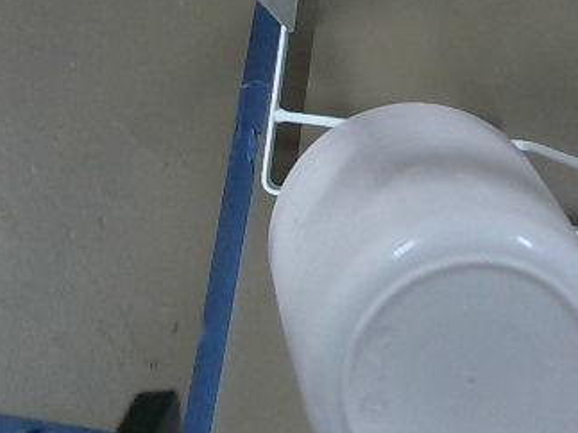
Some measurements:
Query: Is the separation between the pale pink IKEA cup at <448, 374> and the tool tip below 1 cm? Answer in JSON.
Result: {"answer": false}
